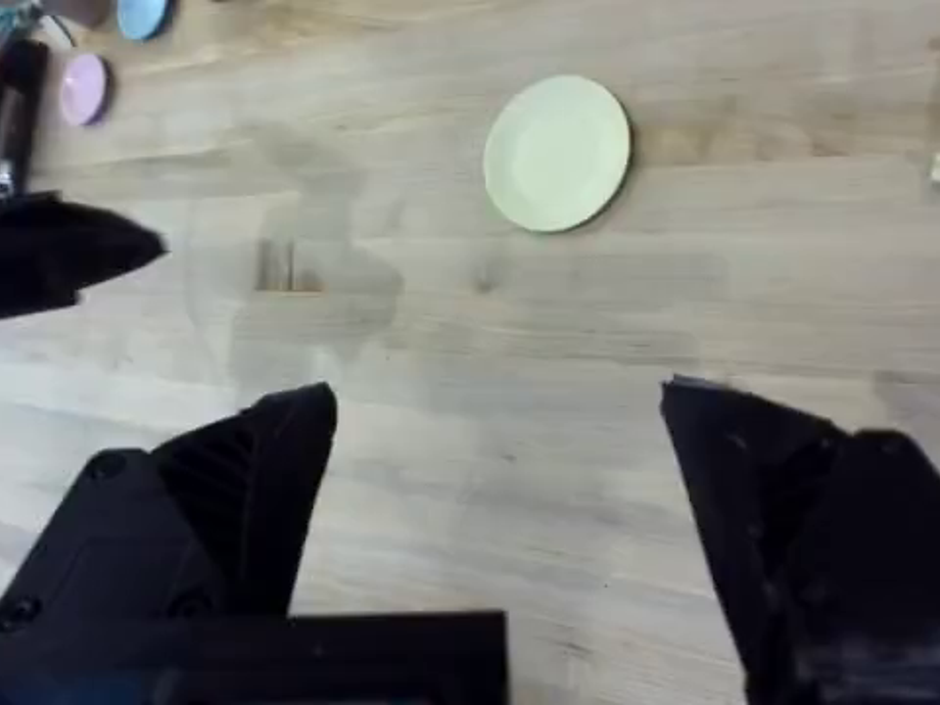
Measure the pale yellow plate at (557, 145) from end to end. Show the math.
Actual size ≈ 11.4 cm
Opposite edges: (557, 77), (557, 230)
Size in the image = 230 - 77 = 153 px
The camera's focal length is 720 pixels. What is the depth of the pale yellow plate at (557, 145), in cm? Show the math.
Distance from the camera = focal length * actual size / size in the image = 720 * 11.4 / 153 = 53.6 cm
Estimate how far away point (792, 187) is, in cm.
45.1
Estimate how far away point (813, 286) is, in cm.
44.1
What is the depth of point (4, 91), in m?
0.831
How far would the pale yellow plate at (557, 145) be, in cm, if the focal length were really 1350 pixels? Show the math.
Distance from the camera = focal length * actual size / size in the image = 1350 * 11.4 / 153 = 100.6 cm
